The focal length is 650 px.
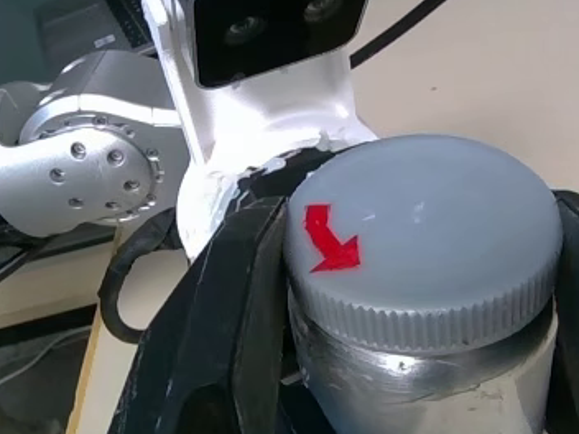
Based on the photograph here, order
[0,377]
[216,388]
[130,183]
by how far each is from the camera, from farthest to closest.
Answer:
[0,377] → [130,183] → [216,388]

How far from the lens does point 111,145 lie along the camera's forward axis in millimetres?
239

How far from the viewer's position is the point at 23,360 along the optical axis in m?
1.462

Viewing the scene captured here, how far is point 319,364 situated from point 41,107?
168mm

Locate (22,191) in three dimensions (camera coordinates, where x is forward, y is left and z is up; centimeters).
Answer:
(24.9, 9.8, 1.0)

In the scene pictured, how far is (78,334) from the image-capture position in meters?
1.490

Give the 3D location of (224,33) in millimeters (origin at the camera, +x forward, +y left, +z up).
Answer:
(154, 15, 44)

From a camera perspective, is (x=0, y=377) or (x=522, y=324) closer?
(x=522, y=324)

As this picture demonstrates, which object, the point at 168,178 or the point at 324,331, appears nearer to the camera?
the point at 324,331

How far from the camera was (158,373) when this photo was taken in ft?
0.277

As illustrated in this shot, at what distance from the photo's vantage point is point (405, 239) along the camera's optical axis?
0.118 m

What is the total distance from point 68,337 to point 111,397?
123.5 cm

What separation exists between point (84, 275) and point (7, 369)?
24.3 cm

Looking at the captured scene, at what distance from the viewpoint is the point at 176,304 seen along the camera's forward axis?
96 millimetres

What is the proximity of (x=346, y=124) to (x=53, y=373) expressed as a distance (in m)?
1.355

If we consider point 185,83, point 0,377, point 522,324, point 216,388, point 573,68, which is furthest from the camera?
point 0,377

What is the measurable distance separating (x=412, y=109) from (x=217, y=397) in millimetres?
427

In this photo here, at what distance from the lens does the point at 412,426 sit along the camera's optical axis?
12.3 centimetres

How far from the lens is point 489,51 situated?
524mm

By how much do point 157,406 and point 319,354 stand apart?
0.160ft

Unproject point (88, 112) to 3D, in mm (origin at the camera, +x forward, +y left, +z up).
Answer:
(238, 71, 37)

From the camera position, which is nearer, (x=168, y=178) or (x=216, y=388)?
(x=216, y=388)

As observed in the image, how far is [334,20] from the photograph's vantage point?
167 millimetres
